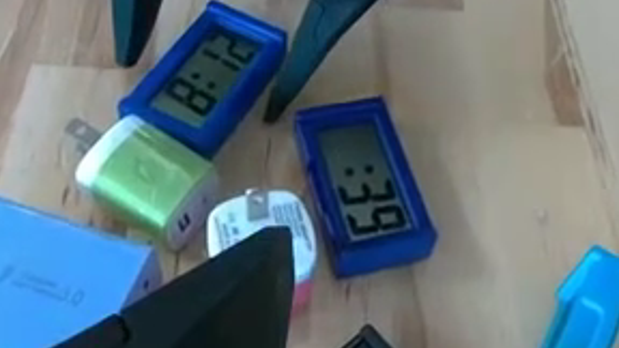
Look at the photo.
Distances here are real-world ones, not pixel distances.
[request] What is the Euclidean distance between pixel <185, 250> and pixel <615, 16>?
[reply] roughly 23.3 cm
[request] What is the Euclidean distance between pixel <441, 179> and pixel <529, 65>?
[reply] roughly 7.9 cm
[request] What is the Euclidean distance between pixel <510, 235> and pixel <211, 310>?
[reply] roughly 19.7 cm
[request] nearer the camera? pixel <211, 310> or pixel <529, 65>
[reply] pixel <211, 310>
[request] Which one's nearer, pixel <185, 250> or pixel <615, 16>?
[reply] pixel <185, 250>
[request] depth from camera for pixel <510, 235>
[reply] roughly 25.7 cm
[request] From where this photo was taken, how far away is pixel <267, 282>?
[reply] roughly 9.6 cm
